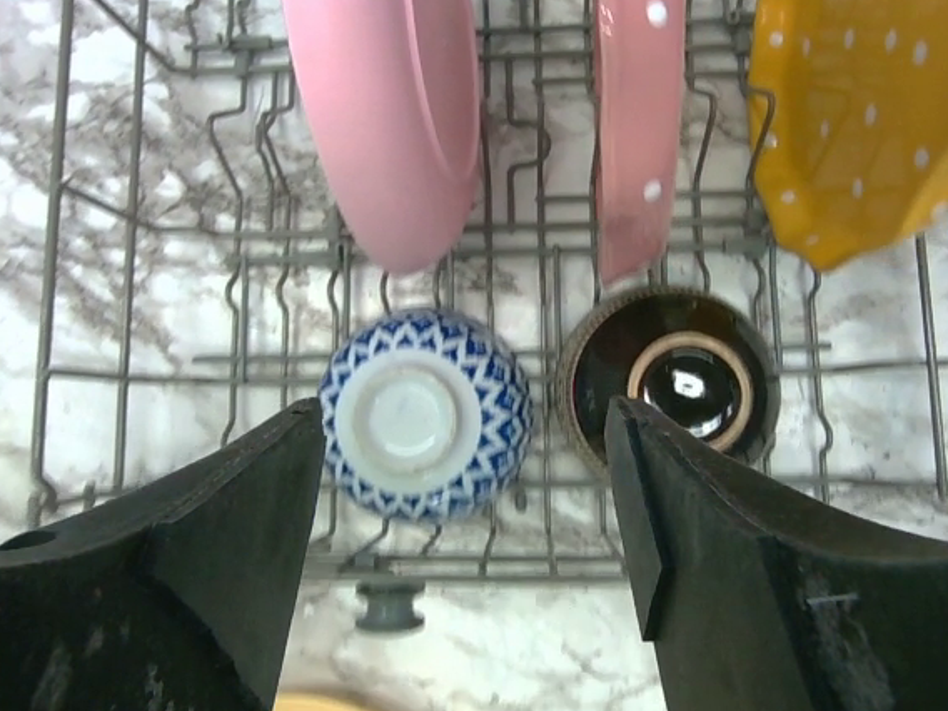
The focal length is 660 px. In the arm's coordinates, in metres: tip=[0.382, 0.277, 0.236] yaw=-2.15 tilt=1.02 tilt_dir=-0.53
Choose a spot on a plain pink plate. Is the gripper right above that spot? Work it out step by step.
Plain pink plate: pixel (640, 40)
Where the gripper would land: (513, 423)
Offset right in the picture ≈ 0.047 m
Offset up in the picture ≈ 0.106 m
Picture right, in the arm's axes = (cos(yaw), sin(yaw)) = (cos(-2.15), sin(-2.15)) = (-0.547, -0.837)
Picture up, in the arm's axes = (-sin(yaw), cos(yaw)) = (0.837, -0.547)
Move = offset right × picture right + offset up × picture up = 0.047 × (-0.547, -0.837) + 0.106 × (0.837, -0.547) = (0.063, -0.097) m
Target = tip + move = (0.382, 0.277) + (0.063, -0.097) = (0.445, 0.180) m
Distance to move = √(0.063² + (-0.097)²) = 0.116 m
Lined up (within 0.02 m)? 0.116 ≥ 0.02, so no
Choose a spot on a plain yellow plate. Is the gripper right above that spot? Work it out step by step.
Plain yellow plate: pixel (887, 37)
Where the gripper would land: (513, 423)
Offset right in the picture ≈ 0.155 m
Offset up in the picture ≈ 0.148 m
Picture right, in the arm's axes = (cos(yaw), sin(yaw)) = (cos(-2.15), sin(-2.15)) = (-0.547, -0.837)
Picture up, in the arm's axes = (-sin(yaw), cos(yaw)) = (0.837, -0.547)
Move = offset right × picture right + offset up × picture up = 0.155 × (-0.547, -0.837) + 0.148 × (0.837, -0.547) = (0.039, -0.211) m
Target = tip + move = (0.382, 0.277) + (0.039, -0.211) = (0.421, 0.066) m
Distance to move = √(0.039² + (-0.211)²) = 0.215 m
Lined up (within 0.02 m)? 0.215 ≥ 0.02, so no
